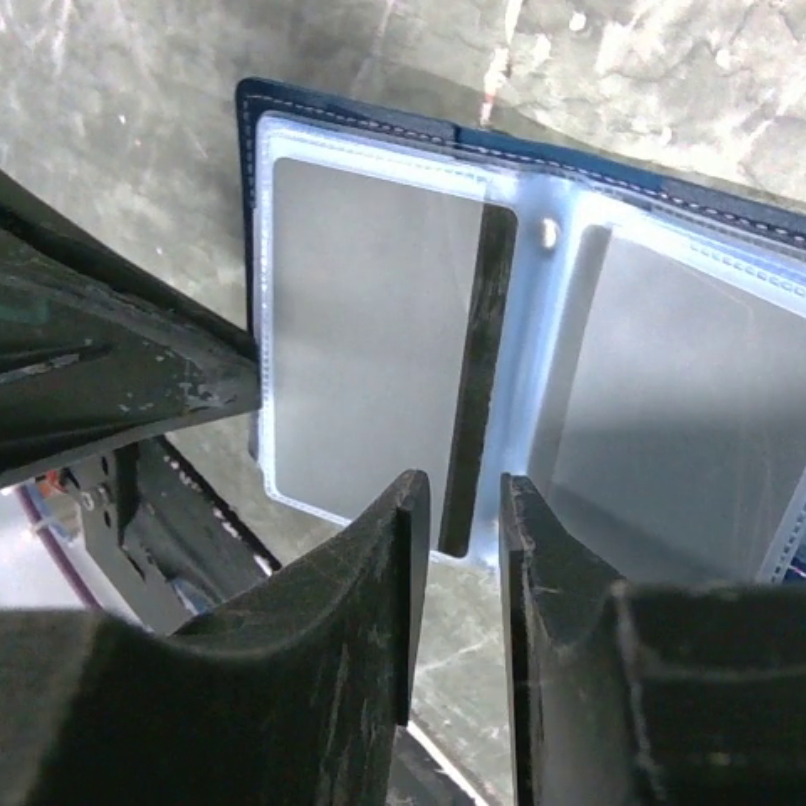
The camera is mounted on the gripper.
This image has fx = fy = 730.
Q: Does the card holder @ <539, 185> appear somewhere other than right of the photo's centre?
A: no
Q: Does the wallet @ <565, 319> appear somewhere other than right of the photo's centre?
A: no
